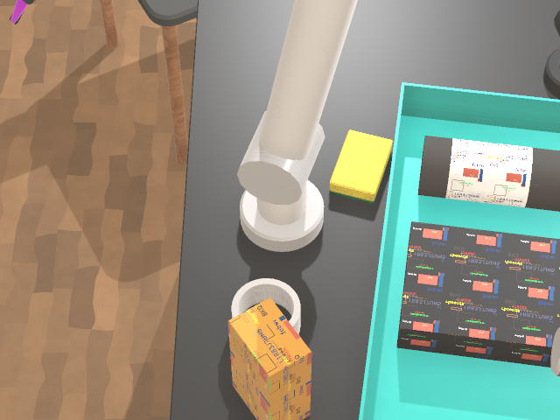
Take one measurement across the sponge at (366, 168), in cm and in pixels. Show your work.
Physical size ≈ 6.9 cm
Edges: (339, 159), (383, 174)
Size in pixels = √((383 - 339)² + (174 - 159)²) = 46 px
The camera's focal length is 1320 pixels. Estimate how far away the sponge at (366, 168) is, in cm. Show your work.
Depth = focal length · physical size / size in pixels = 1320 · 6.9 / 46 = 198.0 cm
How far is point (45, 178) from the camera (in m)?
2.839
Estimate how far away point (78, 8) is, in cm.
312.7
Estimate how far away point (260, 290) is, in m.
1.829
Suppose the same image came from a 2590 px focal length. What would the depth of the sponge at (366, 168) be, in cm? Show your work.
Depth = focal length · physical size / size in pixels = 2590 · 6.9 / 46 = 388.5 cm
